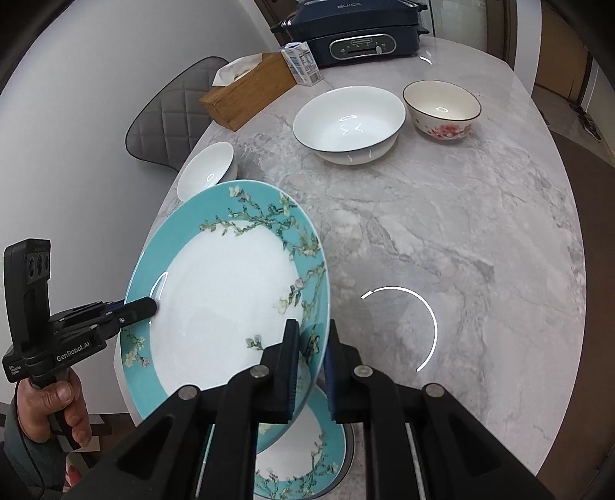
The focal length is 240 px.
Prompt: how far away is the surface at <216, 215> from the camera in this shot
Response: approx. 0.182 m

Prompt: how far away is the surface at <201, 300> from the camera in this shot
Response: approx. 0.169 m

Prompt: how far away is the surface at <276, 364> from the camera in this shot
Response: approx. 0.085 m

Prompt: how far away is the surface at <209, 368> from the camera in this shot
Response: approx. 0.149 m

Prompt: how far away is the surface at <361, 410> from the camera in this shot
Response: approx. 0.065 m

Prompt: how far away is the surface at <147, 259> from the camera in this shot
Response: approx. 0.186 m

